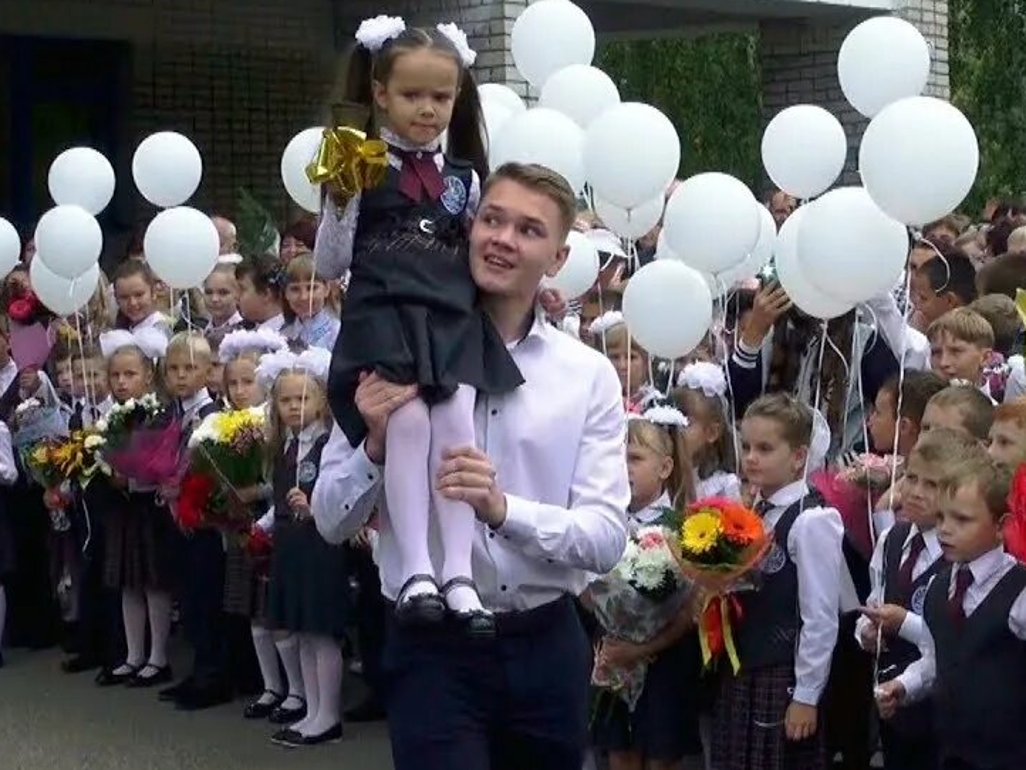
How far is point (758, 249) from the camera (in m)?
7.957
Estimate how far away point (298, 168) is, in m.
7.445
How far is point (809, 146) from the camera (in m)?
7.719
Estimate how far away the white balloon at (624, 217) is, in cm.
777.7
